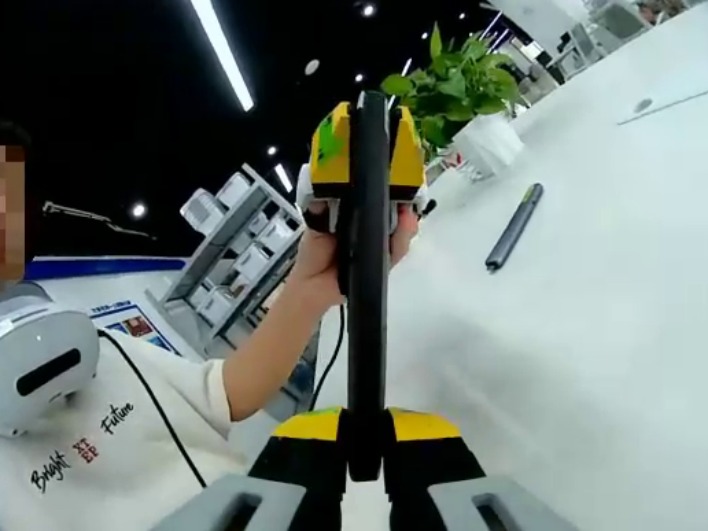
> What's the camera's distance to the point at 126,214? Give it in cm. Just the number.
244.3
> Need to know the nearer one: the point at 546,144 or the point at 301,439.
point at 301,439
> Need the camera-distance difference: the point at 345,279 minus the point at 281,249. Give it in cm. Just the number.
-213.4
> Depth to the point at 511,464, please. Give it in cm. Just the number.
10.5
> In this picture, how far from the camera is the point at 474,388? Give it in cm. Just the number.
17.9
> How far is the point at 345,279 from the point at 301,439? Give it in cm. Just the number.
15.9
